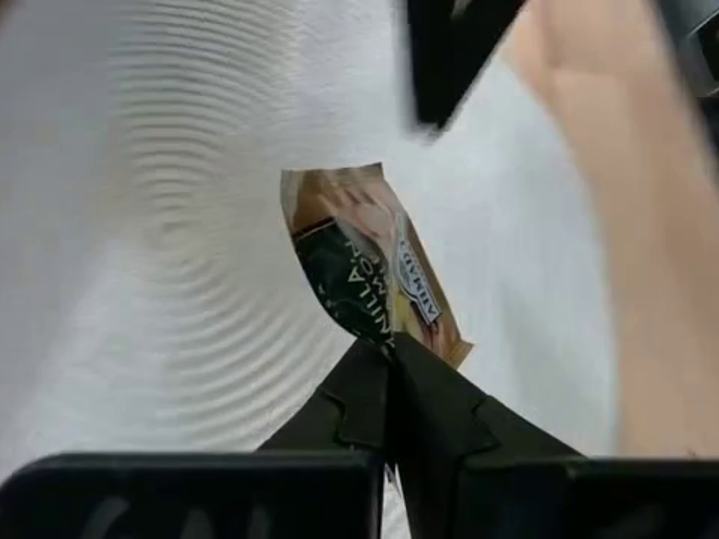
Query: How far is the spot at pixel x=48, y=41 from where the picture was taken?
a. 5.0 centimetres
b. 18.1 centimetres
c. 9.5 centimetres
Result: b. 18.1 centimetres
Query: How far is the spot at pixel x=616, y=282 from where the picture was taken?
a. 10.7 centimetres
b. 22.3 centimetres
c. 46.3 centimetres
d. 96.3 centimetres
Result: b. 22.3 centimetres
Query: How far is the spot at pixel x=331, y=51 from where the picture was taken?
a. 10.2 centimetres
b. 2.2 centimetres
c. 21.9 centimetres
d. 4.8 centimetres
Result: c. 21.9 centimetres
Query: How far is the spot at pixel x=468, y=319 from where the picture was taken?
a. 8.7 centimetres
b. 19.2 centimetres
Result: b. 19.2 centimetres
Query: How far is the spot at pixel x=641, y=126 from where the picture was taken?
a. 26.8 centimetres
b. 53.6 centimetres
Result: a. 26.8 centimetres
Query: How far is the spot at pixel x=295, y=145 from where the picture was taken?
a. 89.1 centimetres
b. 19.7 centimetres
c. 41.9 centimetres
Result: b. 19.7 centimetres
